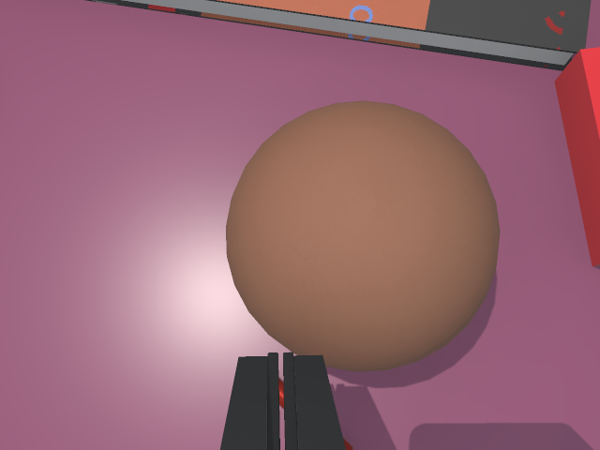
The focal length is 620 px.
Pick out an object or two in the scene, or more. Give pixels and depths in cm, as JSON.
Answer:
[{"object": "ball", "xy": [363, 235], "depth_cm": 12.4}]

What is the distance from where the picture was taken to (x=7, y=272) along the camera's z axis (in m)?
0.19

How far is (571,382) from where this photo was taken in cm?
18.0

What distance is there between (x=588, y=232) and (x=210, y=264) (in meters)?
0.11

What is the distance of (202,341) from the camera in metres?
0.19

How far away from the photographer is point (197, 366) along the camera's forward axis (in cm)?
18.4

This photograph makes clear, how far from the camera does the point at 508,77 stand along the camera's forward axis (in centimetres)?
20.1

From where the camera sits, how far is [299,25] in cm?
20.6

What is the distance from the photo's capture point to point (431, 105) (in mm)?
200

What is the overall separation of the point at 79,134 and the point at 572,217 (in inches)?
6.20

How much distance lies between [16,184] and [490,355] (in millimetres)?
158

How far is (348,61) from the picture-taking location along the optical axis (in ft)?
0.67

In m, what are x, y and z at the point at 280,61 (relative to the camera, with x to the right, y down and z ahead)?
(-0.006, -0.054, 0.205)

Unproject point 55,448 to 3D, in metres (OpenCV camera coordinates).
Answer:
(-0.072, 0.066, 0.181)

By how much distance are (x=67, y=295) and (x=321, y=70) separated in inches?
4.28
